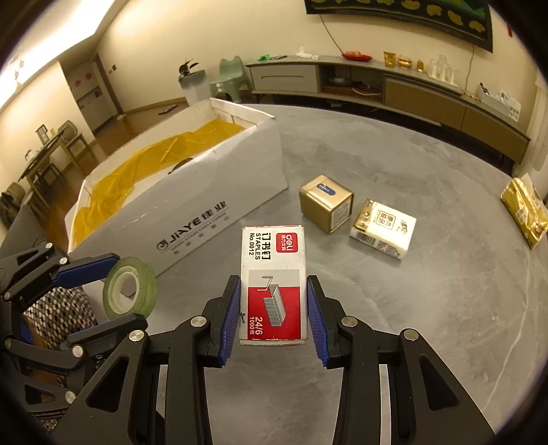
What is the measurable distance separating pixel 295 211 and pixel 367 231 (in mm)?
107

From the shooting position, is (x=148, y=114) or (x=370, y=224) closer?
(x=370, y=224)

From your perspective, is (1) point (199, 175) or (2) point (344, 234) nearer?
(1) point (199, 175)

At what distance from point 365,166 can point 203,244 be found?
29.4 centimetres

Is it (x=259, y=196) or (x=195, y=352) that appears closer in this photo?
(x=195, y=352)

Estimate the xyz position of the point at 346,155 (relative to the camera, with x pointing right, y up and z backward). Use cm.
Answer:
(13.8, 13.1, -35.8)

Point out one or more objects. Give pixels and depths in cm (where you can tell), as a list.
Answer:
- gold packet [524, 212]
- gold tin [327, 202]: 23.4 cm
- white pack [384, 229]: 22.2 cm
- worktop [428, 308]: 17.6 cm

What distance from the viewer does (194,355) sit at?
0.196ft

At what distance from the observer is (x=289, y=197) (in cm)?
31.6

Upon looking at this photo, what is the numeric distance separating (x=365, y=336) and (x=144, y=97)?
4.595 m

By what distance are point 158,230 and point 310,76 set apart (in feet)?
5.157

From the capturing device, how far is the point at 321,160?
1.181 ft

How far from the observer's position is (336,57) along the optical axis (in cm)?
119.9

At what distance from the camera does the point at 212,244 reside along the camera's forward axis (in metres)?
0.287

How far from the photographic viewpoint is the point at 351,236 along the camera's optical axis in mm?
249

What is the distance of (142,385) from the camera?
0.046 metres

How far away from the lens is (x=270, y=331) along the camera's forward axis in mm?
105

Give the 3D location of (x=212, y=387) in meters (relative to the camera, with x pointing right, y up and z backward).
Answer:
(-0.062, -0.170, -0.170)
